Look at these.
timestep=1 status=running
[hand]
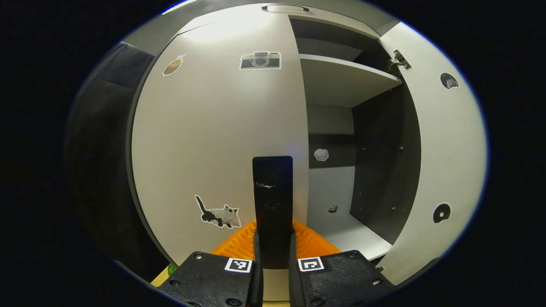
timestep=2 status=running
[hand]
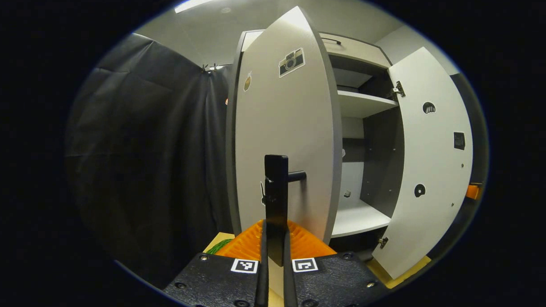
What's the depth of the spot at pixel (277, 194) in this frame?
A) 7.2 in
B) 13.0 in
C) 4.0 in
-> C
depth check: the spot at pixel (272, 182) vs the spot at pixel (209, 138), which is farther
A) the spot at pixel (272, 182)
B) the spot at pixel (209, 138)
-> B
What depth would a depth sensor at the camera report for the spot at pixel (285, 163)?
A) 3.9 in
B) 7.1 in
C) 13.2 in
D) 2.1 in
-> A
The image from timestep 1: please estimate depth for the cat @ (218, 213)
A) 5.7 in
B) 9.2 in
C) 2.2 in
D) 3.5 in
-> A
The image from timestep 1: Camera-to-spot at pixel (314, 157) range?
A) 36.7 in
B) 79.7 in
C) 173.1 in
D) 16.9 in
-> D
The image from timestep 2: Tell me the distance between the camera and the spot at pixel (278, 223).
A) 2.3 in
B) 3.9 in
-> B
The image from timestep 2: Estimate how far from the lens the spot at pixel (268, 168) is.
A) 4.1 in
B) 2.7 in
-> A
